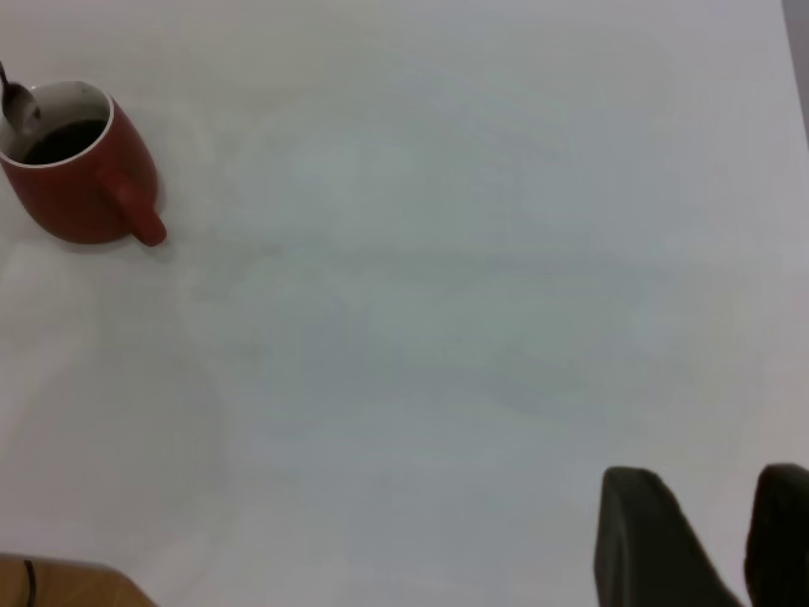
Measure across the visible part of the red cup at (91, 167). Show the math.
Actual size ≈ 9.3 cm
Opposite edges: (24, 207), (140, 140)
Size in the image = √((140 - 24)² + (207 - 140)²) = 134 px
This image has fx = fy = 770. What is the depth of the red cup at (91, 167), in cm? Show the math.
Distance = focal length × actual size / size in the image = 770 × 9.3 / 134 = 53.4 cm
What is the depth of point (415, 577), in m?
0.45
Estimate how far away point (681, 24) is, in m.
0.68
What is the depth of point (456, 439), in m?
0.49
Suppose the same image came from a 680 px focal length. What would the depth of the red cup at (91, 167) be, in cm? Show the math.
Distance = focal length × actual size / size in the image = 680 × 9.3 / 134 = 47.2 cm
